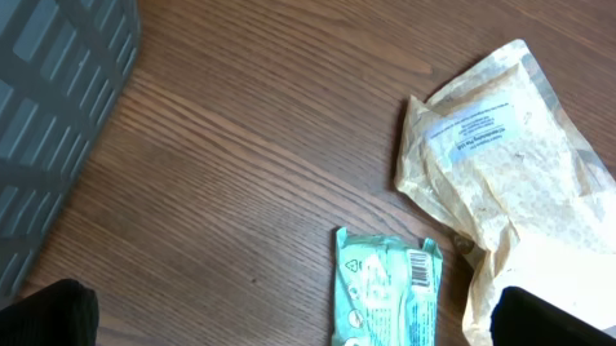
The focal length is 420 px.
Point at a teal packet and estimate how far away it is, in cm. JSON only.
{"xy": [386, 280], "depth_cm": 29.3}
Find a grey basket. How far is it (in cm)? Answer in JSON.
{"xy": [8, 26], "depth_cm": 14.3}
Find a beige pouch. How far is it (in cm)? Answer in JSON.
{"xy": [501, 171], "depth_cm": 29.0}
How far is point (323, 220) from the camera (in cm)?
31.9
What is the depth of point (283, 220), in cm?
31.6
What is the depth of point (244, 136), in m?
0.324
